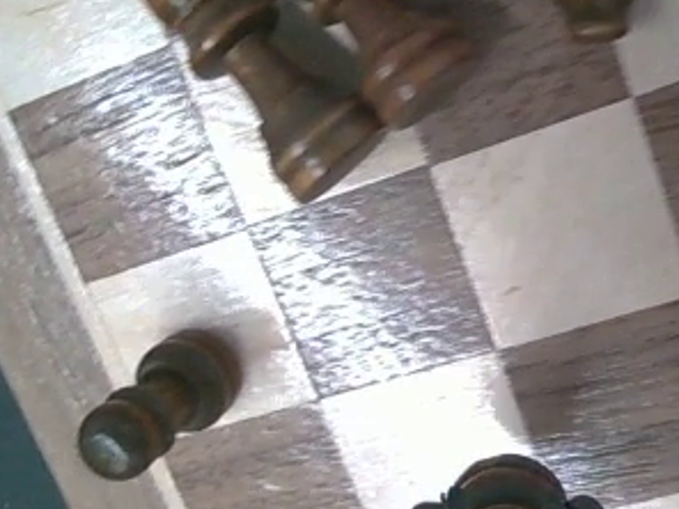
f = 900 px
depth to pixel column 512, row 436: 13.8 cm.
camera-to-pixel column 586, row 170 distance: 12.3 cm.
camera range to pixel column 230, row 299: 14.6 cm.
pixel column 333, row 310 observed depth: 14.1 cm.
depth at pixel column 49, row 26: 14.4 cm.
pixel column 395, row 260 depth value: 13.6 cm.
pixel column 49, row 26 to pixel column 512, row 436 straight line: 9.5 cm.
